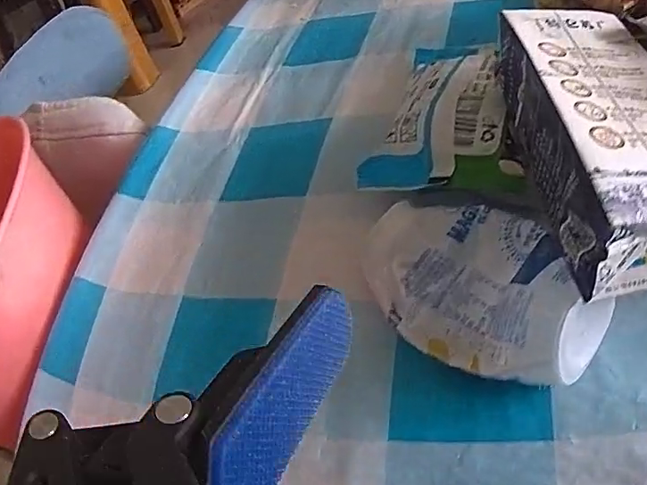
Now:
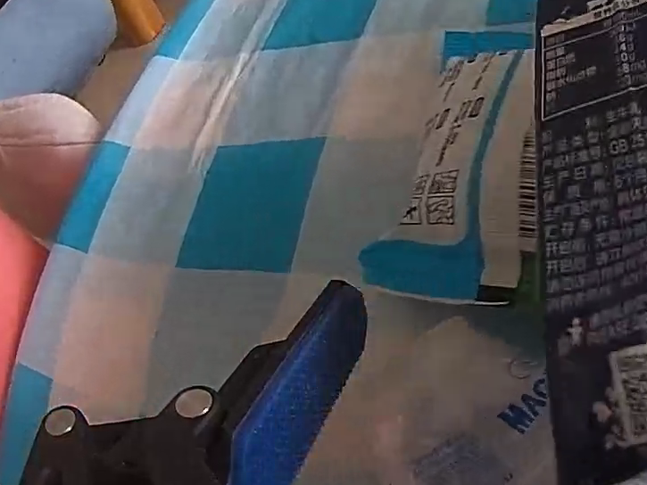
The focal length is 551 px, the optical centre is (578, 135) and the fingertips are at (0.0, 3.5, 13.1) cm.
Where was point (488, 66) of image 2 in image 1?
[441, 67]
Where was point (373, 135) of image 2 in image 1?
[366, 114]
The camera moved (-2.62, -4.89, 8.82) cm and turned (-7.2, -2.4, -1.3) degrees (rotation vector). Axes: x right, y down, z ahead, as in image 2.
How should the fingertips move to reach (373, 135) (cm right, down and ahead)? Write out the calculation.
Same point in image 1: (366, 114)
Lens distortion: small
With the camera's turn undone = (366, 114) rotated by (7.2, 2.4, 1.3) degrees = (391, 40)
Parallax in y = 40 − 135 = -95 px
Pixels from centre = 40 − 135 = -95 px
Depth = (focal length × move down − pixels from centre × move ahead) ÷ parallax = (551 × (-4.89) − (-95) × 8.82) ÷ (-95) = (-2694.39 − (-837.9)) ÷ (-95) = -1856.49 ÷ (-95) = 19.5 cm
Right of the camera ≈ -7.6 cm
Down from the camera ≈ 0.0 cm
From the fingertips = (right, down, depth) − fingertips = (-7.6, 0.0, 19.5) − (0.0, 3.5, 13.1) = (-7.6, -3.5, 6.4) cm
Between the fingers? no
